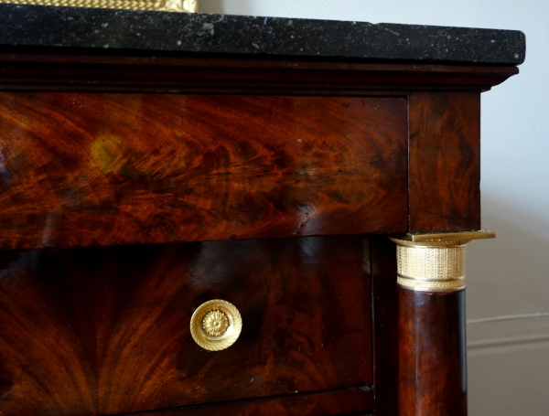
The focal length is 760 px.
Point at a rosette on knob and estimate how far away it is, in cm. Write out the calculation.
Pixel: (216, 325)
Edges: (195, 341), (237, 309)
Span in pixels = √((237 - 195)² + (341 - 309)²) = 53 px
Actual span ≈ 4.9 cm
Distance from the camera = focal length · actual span / span in pixels = 760 · 4.9 / 53 = 70.3 cm
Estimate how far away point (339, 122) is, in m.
0.679
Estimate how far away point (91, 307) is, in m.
0.689
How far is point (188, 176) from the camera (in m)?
0.654
